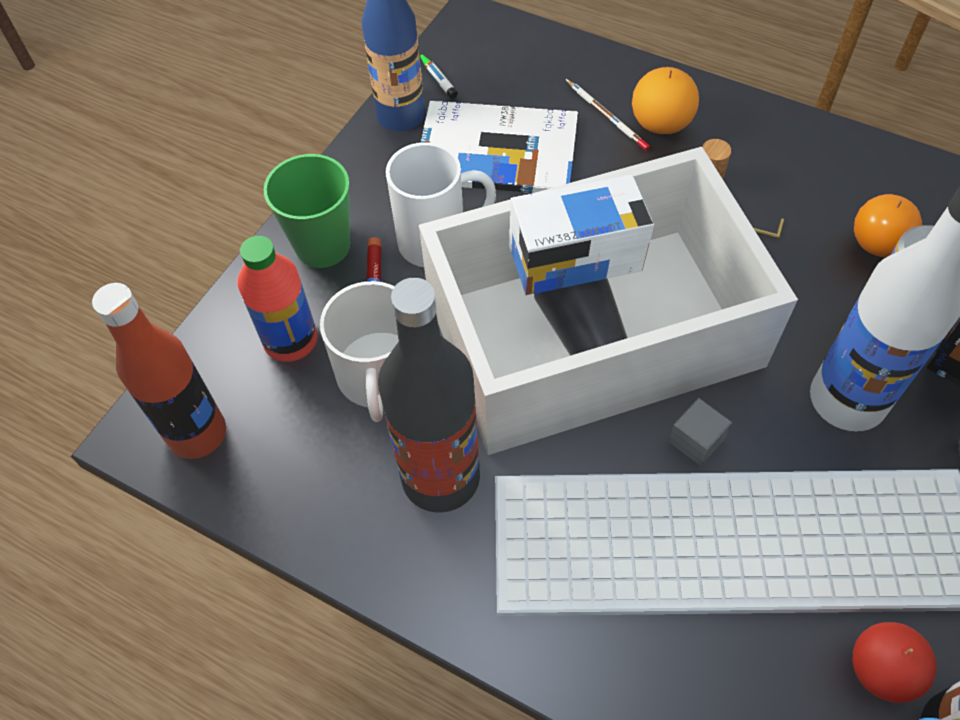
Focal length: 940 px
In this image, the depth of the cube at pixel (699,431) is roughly 87.3 centimeters.
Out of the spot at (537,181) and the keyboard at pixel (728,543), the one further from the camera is the spot at (537,181).
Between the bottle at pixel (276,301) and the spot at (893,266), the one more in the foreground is the spot at (893,266).
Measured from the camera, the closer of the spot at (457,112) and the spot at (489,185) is the spot at (489,185).
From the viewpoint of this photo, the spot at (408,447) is 76.9 centimeters away.
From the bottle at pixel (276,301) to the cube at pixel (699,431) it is 41.5 centimeters.
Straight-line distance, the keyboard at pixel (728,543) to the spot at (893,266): 27.8 centimeters.
